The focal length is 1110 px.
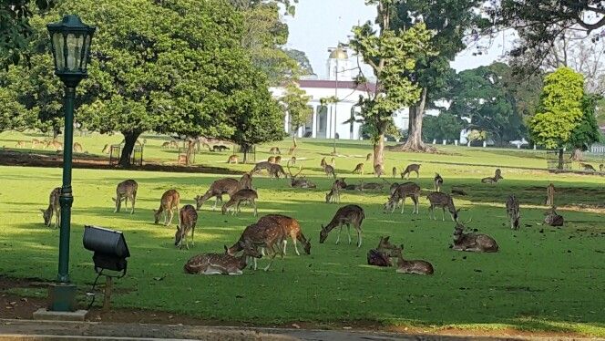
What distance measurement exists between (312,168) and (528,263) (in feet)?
138

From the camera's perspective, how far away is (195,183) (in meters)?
40.6

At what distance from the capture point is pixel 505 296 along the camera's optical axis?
15391 millimetres

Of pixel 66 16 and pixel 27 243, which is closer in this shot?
pixel 66 16

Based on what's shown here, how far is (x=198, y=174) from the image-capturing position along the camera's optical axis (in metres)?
49.6

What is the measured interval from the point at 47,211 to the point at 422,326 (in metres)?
12.1

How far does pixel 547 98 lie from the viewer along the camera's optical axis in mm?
76688

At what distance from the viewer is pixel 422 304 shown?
14375mm

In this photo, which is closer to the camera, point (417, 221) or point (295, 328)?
point (295, 328)

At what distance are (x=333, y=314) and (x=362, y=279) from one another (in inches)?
131

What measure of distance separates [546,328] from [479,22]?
1088 inches

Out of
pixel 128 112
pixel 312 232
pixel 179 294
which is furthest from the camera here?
pixel 128 112

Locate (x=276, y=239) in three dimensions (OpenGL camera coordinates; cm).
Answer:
(-40, -106, -1722)

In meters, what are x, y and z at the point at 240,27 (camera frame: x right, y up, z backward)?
(-3.38, 7.73, -60.31)

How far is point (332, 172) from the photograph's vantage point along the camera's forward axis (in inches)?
2021

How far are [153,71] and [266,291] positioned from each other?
39.4 m

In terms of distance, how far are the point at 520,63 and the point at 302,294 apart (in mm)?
33379

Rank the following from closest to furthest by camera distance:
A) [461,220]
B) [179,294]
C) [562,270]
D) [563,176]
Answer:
[179,294] < [562,270] < [461,220] < [563,176]

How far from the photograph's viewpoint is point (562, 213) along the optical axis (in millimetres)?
33281

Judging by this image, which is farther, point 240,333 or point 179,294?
point 179,294

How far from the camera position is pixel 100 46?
176 ft

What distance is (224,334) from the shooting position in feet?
36.5

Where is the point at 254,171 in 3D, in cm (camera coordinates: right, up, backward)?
(-207, -6, -4825)
